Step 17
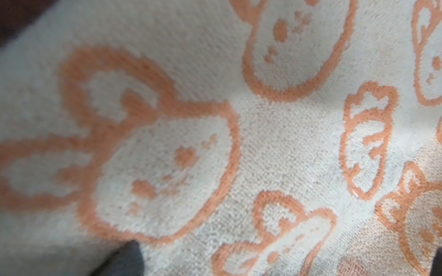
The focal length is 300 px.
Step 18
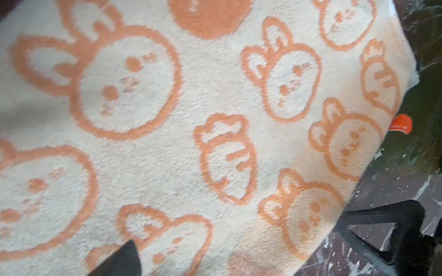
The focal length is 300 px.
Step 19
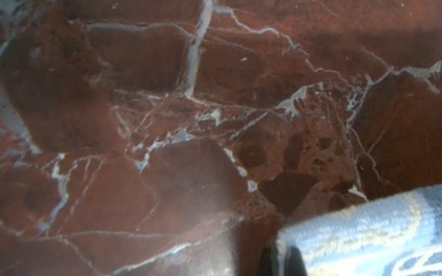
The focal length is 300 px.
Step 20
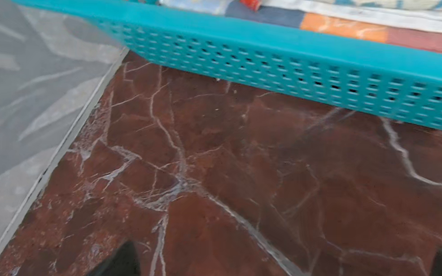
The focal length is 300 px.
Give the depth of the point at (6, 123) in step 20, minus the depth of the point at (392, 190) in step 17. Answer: 14.3 cm
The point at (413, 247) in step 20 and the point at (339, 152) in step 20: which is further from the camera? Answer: the point at (339, 152) in step 20
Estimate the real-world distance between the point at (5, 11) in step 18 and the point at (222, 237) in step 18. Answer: about 15.1 cm
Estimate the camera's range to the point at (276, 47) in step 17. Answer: about 9.1 cm
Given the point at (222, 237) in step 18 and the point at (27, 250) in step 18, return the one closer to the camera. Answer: the point at (27, 250) in step 18
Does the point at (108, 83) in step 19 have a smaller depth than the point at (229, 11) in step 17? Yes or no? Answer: no
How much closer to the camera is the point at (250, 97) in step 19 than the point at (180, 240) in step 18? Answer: 3.7 cm
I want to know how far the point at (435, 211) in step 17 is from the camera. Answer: about 17.2 cm
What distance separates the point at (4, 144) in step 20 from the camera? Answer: about 30.5 cm
